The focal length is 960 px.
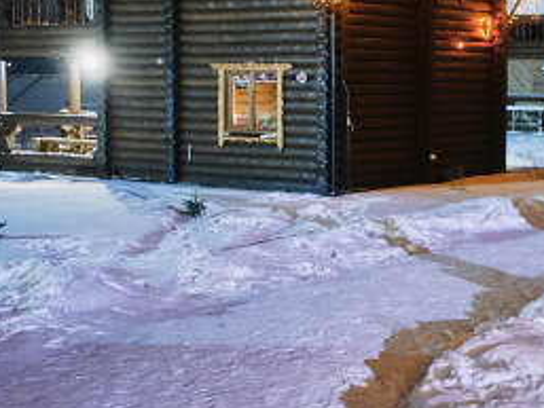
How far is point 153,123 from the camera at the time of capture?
22.9m

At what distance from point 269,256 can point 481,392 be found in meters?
6.15

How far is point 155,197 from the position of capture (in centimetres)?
1993

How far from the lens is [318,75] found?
1971 centimetres

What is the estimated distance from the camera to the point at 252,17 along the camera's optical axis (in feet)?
67.8

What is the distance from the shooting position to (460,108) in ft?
75.2

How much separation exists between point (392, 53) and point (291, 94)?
8.45 ft

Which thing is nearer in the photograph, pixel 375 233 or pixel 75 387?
pixel 75 387

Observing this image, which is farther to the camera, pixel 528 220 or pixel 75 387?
pixel 528 220

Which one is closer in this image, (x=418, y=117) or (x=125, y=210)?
(x=125, y=210)

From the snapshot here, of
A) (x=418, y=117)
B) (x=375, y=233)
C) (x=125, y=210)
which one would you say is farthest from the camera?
(x=418, y=117)

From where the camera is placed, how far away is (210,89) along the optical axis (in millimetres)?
21654

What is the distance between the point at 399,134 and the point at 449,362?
536 inches

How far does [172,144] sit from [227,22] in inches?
124

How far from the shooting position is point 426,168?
71.8ft

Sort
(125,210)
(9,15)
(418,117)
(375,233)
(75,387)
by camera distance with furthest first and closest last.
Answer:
(9,15) → (418,117) → (125,210) → (375,233) → (75,387)

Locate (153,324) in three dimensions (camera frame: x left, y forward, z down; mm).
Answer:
(1194, 10219, 1227)

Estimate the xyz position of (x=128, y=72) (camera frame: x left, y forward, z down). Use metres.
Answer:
(3.37, 23.14, -3.13)

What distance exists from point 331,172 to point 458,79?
505 centimetres

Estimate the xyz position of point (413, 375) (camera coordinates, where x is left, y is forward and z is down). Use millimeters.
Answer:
(-1206, 8156, 1450)

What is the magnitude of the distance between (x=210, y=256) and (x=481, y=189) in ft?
29.0

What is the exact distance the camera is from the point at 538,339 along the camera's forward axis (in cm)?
832

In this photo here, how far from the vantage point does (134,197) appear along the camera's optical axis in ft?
65.3
